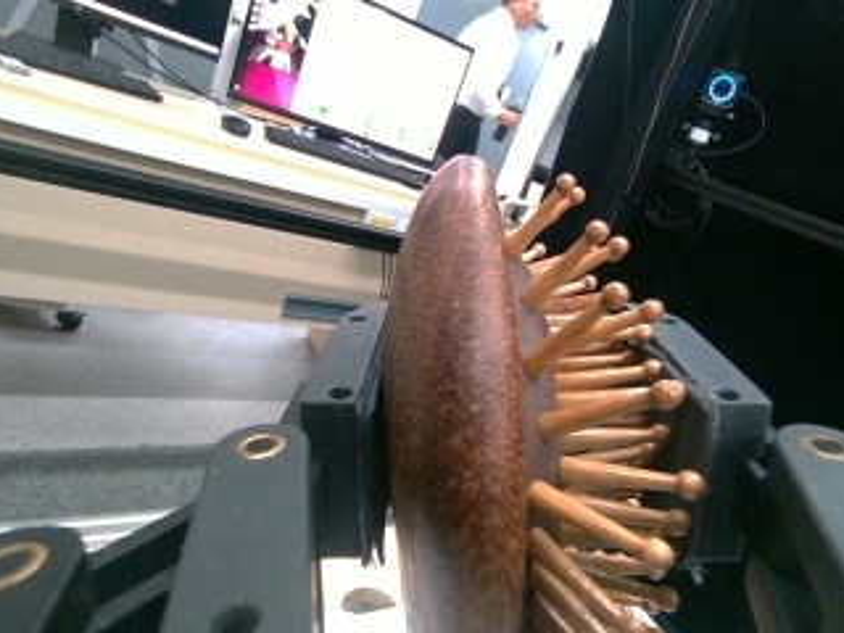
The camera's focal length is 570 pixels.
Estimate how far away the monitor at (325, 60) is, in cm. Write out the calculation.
Actual size ≈ 63.1 cm
Endpoints: (231, 32), (453, 100)
Apparent size = sqrt((453 - 231)^2 + (100 - 32)^2) = 232 px
Depth = focal length * actual size / apparent size = 570 * 63.1 / 232 = 155.0 cm
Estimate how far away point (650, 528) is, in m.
0.081
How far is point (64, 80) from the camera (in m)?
1.131
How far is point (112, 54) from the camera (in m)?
1.590
